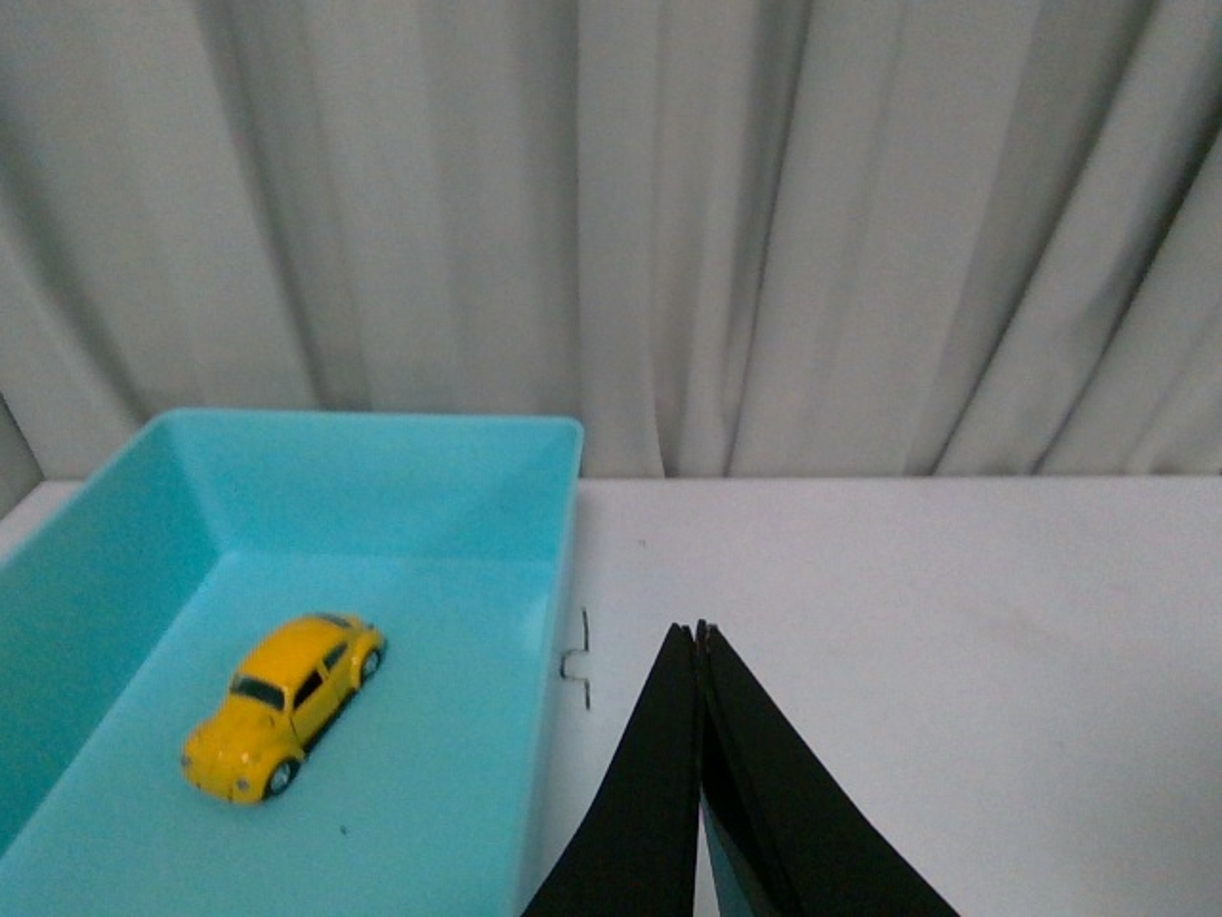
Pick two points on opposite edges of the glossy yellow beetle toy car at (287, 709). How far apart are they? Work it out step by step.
Physical size ≈ 4.8 cm
Endpoints: (237, 671), (319, 733)
Size in the image = √((319 − 237)² + (733 − 671)²) = 103 px
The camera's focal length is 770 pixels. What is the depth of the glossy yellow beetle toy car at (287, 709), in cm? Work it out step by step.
Depth = focal length × physical size / size in the image = 770 × 4.8 / 103 = 35.9 cm
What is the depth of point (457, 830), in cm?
33.3
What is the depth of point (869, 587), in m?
0.475
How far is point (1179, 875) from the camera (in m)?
0.333
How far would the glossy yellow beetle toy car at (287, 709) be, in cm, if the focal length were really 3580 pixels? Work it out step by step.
Depth = focal length × physical size / size in the image = 3580 × 4.8 / 103 = 166.8 cm
